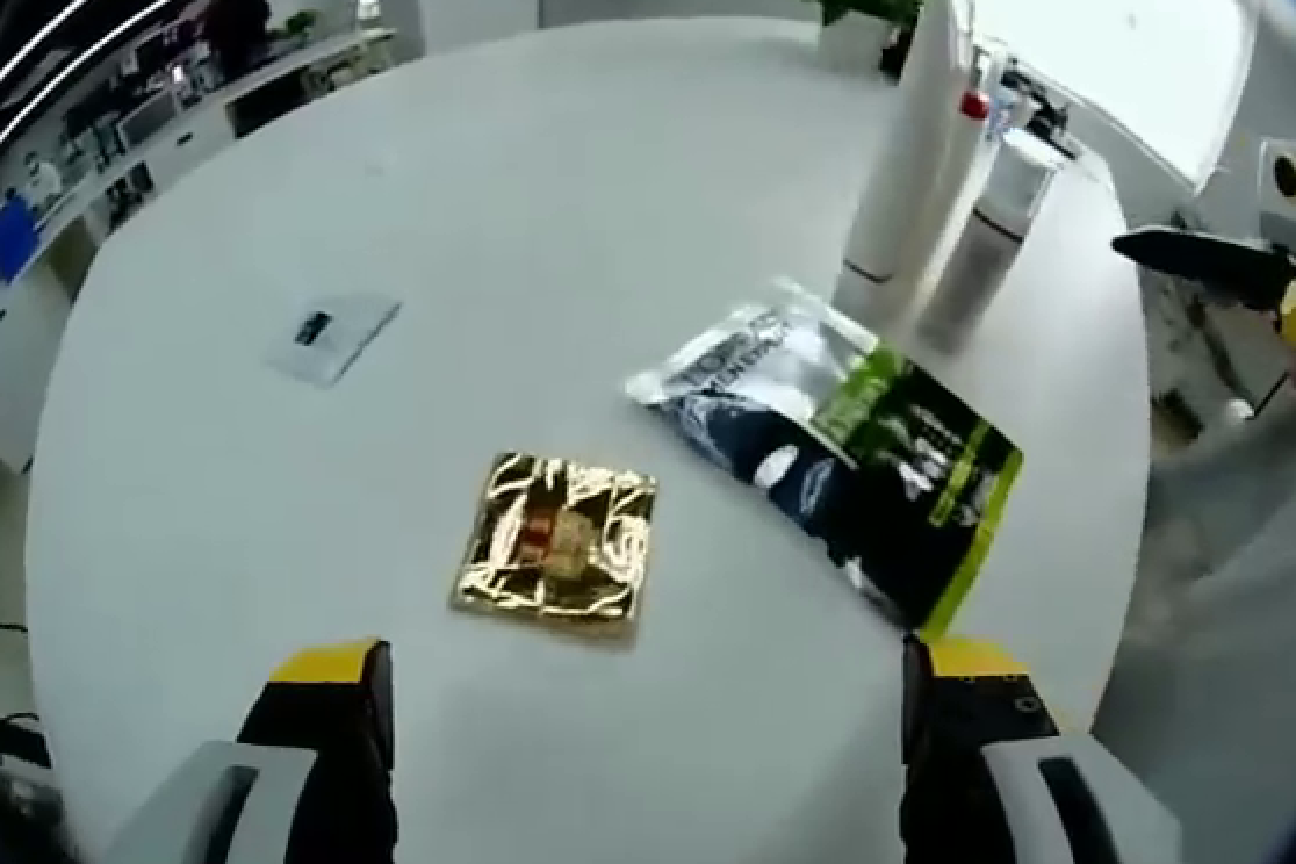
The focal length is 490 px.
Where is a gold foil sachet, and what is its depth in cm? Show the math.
Pixel: (556, 549)
Endpoints: (474, 526), (645, 560)
Size in pixels = sqrt((645 - 474)^2 + (560 - 526)^2) = 174 px
Real size: about 6.2 cm
Distance = focal length * real size / size in pixels = 490 * 6.2 / 174 = 17.5 cm
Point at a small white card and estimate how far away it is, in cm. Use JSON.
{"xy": [319, 344], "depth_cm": 22.2}
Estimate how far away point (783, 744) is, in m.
0.127
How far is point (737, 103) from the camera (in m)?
0.438
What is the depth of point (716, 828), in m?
0.112
